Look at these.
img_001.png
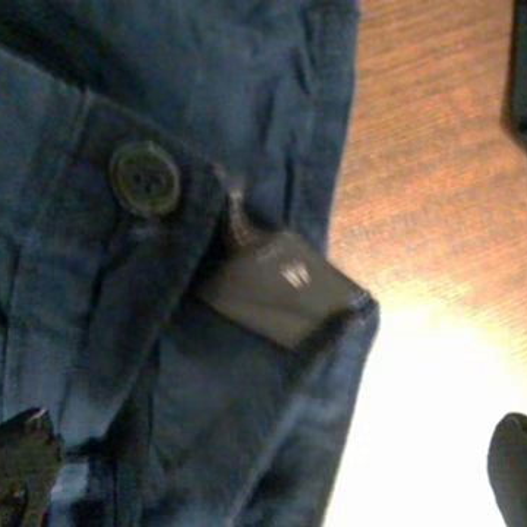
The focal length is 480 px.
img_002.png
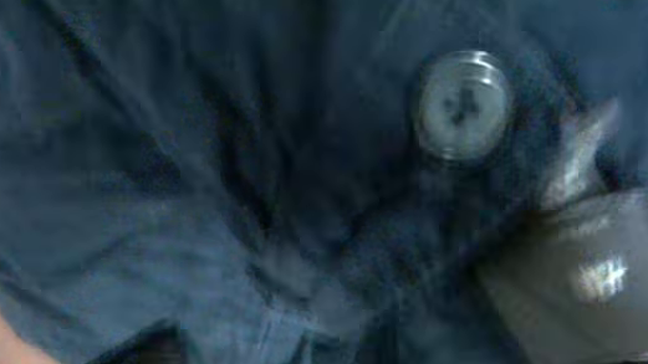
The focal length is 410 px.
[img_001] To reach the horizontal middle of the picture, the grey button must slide right.
